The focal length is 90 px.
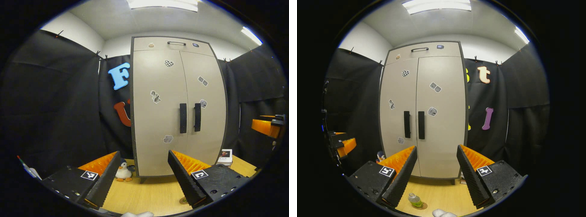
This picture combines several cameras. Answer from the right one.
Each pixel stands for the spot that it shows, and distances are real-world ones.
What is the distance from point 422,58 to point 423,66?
8.1 cm

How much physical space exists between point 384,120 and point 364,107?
761mm

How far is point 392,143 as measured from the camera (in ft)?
1.492

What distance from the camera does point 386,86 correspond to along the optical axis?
1.548ft

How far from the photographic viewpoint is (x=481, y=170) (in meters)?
0.062

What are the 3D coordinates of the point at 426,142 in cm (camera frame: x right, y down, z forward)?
(-7.5, 19.3, 42.7)

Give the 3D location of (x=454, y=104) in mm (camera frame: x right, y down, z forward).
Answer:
(60, -23, 436)

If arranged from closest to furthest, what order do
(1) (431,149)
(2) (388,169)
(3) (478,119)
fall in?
(2) (388,169) < (1) (431,149) < (3) (478,119)

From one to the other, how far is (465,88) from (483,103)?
25.99 inches

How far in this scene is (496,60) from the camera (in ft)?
3.241

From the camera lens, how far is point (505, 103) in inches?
38.24

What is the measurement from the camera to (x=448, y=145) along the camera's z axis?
16.84 inches

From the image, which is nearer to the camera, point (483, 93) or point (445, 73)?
point (445, 73)

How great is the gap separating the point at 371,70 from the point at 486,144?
203.9 cm

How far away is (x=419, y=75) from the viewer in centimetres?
44.2

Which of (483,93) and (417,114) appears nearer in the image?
(417,114)

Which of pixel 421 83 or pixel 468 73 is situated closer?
pixel 421 83

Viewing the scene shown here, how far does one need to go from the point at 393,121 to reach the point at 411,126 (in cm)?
11.9

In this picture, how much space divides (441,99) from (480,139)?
0.867m

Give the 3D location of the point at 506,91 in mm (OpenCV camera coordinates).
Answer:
(899, -280, 972)

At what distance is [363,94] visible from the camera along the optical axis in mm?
840

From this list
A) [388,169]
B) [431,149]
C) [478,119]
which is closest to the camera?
[388,169]

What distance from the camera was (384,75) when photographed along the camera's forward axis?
0.475 m
